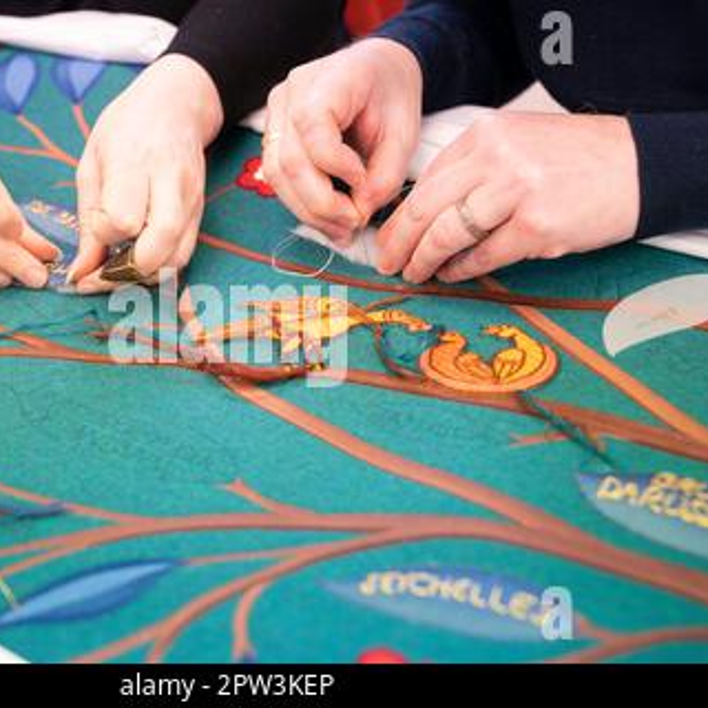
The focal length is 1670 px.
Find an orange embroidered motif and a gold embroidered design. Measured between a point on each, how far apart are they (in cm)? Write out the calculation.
Orange embroidered motif: pixel (308, 321), depth: about 104.2 cm
Gold embroidered design: pixel (494, 370), depth: about 98.9 cm
Difference across the image: about 11.2 cm
Depth difference = 104.2 - 98.9 = 5.3 cm
Distance = sqrt(difference across the image^2 + depth difference^2) = sqrt(11.2^2 + 5.3^2) = 12.4 cm
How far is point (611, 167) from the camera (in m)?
1.003
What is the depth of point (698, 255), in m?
1.046
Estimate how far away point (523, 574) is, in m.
0.863
